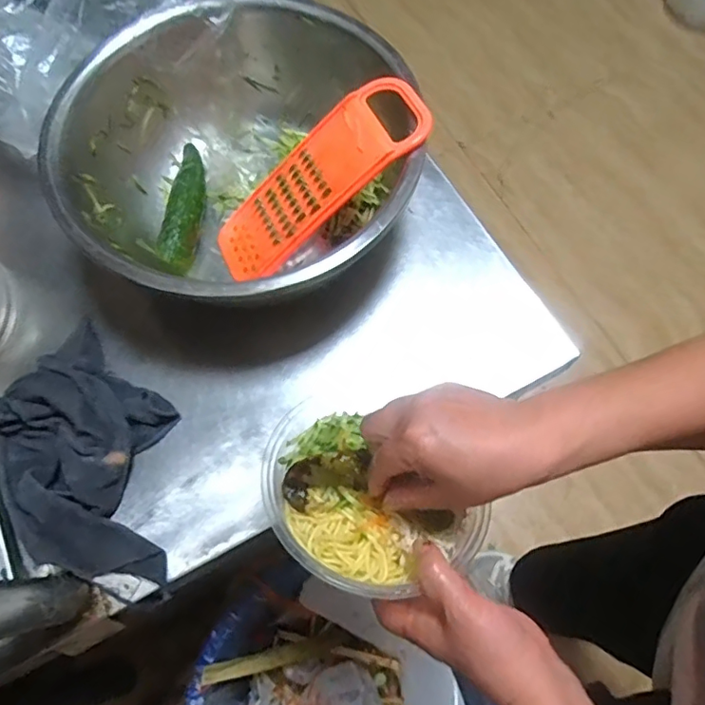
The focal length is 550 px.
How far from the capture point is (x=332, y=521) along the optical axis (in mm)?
410

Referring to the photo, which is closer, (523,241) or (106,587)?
(106,587)

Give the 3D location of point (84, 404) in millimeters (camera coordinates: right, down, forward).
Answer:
(-242, 47, 497)

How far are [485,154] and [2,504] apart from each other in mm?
1627

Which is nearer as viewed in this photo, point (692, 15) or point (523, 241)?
point (523, 241)

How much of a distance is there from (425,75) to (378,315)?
159.2cm

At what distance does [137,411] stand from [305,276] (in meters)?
0.207

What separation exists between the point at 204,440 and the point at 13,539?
0.171m

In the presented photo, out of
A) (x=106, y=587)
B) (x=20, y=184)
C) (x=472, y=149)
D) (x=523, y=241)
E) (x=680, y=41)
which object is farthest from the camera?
(x=680, y=41)

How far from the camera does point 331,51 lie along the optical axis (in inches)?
22.34

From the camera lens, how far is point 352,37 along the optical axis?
55.0 cm

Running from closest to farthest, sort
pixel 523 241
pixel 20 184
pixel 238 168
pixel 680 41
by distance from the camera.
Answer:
pixel 238 168 → pixel 20 184 → pixel 523 241 → pixel 680 41

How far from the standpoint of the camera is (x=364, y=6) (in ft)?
6.787

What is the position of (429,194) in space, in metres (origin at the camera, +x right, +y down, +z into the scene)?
(0.086, -0.175, 0.609)

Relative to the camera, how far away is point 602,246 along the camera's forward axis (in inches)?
63.06

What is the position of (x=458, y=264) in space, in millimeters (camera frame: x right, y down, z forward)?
(110, -92, 573)

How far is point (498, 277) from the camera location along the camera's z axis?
1.861ft

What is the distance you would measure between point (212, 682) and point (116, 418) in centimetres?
46.0

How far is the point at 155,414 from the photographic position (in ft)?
1.659

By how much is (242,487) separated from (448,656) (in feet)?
0.734

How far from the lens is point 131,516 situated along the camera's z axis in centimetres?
48.7

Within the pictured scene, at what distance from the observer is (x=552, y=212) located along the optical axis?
1.633 meters
